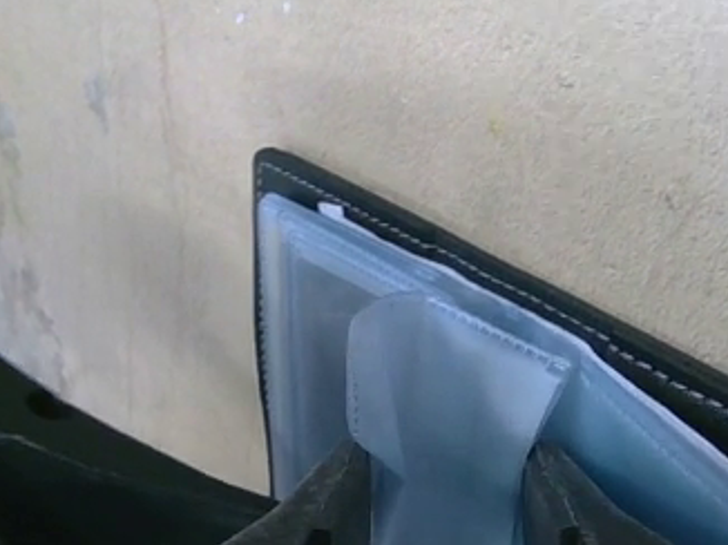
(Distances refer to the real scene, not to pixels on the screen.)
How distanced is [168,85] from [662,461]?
0.556 ft

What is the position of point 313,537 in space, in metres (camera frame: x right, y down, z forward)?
(-0.006, 0.030, 0.099)

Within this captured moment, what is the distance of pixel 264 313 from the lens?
0.656ft

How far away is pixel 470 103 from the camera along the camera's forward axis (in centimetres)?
14.7

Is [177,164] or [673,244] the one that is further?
[177,164]

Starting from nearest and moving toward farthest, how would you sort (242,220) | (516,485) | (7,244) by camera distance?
(516,485), (242,220), (7,244)

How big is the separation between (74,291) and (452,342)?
9.66 inches

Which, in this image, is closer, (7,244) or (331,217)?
(331,217)

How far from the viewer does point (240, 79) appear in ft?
0.68

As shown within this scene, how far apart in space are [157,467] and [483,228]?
80mm

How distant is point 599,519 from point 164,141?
182mm

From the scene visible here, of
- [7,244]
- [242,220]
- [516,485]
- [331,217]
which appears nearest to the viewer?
[516,485]

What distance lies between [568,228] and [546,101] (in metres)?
0.02

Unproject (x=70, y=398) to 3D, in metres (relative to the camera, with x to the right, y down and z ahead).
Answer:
(-0.132, 0.058, 0.407)

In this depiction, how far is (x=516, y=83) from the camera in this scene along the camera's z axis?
0.14 meters

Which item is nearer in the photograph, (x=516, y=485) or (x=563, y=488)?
(x=563, y=488)

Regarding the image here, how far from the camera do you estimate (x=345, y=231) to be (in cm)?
17.2

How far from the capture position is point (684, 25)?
0.365ft

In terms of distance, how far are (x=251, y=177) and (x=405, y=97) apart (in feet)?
0.21

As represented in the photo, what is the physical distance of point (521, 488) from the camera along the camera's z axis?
142mm

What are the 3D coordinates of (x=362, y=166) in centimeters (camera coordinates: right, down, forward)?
(0.0, -2.0, 17.7)

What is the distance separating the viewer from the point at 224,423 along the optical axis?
0.27m

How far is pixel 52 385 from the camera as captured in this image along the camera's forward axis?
428mm
